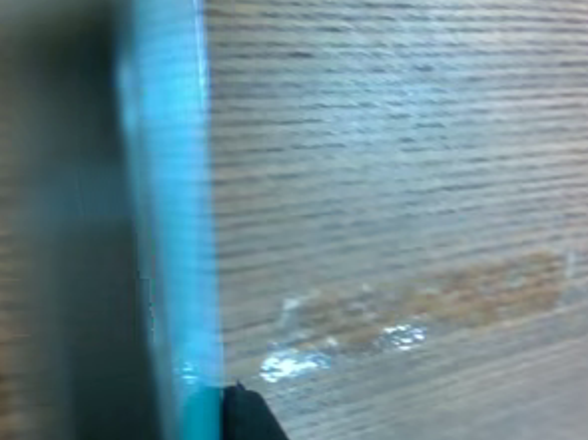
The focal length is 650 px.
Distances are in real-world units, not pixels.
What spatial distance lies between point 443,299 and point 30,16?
10.6cm

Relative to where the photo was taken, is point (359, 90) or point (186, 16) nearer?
point (186, 16)

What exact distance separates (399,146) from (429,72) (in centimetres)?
1.6

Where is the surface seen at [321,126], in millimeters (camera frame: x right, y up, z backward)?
(5, 17, -119)

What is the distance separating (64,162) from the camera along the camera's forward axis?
0.09 metres

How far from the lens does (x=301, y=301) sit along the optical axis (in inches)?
4.98

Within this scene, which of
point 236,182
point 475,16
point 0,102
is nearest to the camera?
point 0,102

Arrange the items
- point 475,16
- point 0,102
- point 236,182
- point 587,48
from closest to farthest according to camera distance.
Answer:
point 0,102 → point 236,182 → point 475,16 → point 587,48

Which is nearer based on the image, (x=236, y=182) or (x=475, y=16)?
(x=236, y=182)

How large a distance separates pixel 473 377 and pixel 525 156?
0.05 meters

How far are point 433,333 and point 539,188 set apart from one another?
0.04 meters

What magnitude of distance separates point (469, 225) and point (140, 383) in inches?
3.15

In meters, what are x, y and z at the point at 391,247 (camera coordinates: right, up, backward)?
(0.019, -0.006, -0.137)

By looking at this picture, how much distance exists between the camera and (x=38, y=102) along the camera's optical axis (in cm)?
8.9

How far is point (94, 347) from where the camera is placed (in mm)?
104

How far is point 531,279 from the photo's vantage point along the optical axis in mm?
167

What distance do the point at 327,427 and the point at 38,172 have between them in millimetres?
83

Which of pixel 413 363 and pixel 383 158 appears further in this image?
pixel 413 363

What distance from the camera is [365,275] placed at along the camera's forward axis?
13.5 cm

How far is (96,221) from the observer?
0.323 feet

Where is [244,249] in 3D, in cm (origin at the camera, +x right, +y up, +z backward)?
(-0.9, -0.5, -11.6)

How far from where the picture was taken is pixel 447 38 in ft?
0.43

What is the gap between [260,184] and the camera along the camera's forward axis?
0.11 metres
